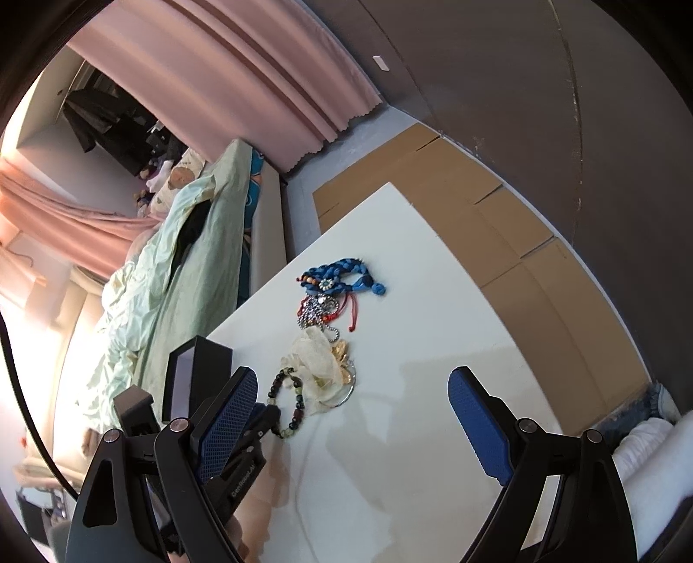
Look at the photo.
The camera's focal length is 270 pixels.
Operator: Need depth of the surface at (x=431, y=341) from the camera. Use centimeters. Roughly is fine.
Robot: Approximately 19 centimeters
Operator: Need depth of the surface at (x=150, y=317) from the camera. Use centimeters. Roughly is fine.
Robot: Approximately 69 centimeters
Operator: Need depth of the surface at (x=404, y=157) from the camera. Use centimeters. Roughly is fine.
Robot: Approximately 102 centimeters
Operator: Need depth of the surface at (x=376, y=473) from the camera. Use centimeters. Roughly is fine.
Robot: Approximately 17 centimeters
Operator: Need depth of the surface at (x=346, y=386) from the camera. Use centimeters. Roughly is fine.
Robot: Approximately 22 centimeters
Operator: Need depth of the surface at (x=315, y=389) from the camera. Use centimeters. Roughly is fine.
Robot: Approximately 23 centimeters
